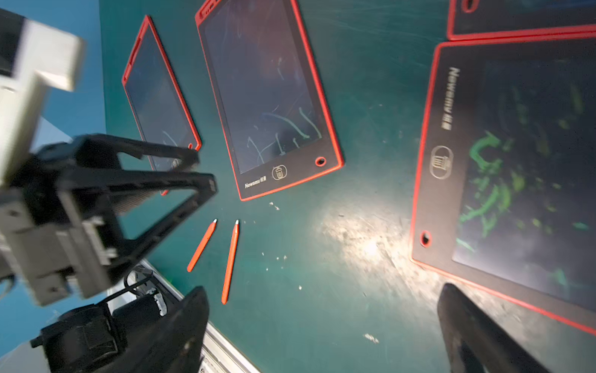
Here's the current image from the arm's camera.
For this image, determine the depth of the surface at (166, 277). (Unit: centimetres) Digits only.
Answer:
47
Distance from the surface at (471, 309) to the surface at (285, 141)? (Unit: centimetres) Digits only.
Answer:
20
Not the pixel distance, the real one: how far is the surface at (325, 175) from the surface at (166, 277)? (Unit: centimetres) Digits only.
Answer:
38
